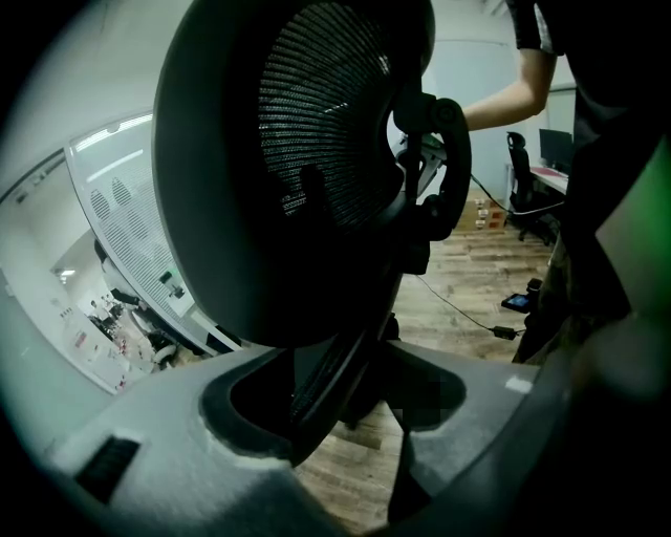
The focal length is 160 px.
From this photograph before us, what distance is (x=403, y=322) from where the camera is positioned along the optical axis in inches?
42.86

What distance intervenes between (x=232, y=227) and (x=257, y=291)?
3.2 centimetres

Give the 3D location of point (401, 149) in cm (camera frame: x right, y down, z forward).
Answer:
(13.9, -24.9, 27.8)

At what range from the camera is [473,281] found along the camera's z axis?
1117 millimetres

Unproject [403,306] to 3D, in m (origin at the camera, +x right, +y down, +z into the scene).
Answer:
(0.538, 0.324, 1.187)

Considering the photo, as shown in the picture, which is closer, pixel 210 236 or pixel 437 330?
pixel 210 236

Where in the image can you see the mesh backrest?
[314,158]

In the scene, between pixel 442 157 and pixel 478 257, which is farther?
pixel 478 257

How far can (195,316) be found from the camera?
783mm

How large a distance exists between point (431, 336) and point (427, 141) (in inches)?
44.07

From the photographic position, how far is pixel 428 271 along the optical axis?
1375mm

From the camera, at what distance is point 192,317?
765mm

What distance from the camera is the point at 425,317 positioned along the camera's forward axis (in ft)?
3.470

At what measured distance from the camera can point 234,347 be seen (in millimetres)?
1078

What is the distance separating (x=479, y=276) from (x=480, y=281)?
2.64 inches

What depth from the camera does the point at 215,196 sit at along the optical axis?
5.8 centimetres

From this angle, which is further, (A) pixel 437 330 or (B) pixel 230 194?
(A) pixel 437 330

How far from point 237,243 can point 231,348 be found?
1.576 meters
